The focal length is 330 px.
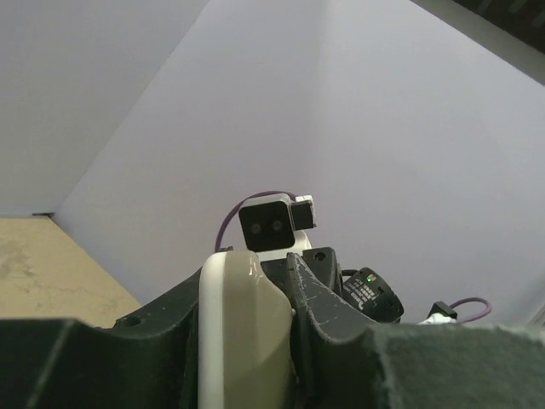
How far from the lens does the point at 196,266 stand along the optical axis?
792 millimetres

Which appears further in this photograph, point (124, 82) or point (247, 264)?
point (124, 82)

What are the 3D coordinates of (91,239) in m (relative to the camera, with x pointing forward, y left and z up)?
(0.843, 0.477, -0.084)

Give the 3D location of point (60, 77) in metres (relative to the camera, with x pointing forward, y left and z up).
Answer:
(0.634, 0.419, 0.251)

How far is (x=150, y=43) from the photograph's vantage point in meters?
0.76

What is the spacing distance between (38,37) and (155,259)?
49.7cm

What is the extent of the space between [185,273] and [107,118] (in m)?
0.42

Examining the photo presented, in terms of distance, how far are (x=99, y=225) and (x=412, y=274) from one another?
2.508 feet

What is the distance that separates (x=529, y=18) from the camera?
261.9 centimetres

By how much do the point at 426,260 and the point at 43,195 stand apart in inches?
35.21

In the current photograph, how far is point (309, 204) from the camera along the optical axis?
26.8 centimetres

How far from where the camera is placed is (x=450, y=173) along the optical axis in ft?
2.32

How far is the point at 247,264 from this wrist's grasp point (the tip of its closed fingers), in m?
0.06

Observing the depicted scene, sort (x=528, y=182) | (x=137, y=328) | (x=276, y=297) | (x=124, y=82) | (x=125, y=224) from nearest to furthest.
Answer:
(x=137, y=328) < (x=276, y=297) < (x=528, y=182) < (x=124, y=82) < (x=125, y=224)

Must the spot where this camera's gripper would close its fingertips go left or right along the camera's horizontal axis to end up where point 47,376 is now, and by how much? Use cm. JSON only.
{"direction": "left", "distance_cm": 1.7}

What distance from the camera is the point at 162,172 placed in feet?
2.71

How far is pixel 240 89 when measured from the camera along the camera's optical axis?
2.648ft

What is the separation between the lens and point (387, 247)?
720 millimetres

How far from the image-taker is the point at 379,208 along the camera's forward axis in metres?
0.73

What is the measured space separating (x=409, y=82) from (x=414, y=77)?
0.57 inches

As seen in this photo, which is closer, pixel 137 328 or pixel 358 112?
pixel 137 328

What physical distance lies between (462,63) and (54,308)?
94.7cm

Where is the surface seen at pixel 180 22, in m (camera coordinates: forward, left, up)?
(0.798, 0.238, 0.448)

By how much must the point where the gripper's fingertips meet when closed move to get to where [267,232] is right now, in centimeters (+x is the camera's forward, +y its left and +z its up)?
(12.4, 0.0, 0.4)

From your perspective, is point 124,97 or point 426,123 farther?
point 124,97

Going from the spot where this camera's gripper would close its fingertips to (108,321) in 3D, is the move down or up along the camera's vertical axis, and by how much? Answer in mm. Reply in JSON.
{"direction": "down", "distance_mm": 198}

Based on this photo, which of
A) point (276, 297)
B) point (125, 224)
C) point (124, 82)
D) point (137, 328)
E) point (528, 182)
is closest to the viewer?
point (137, 328)
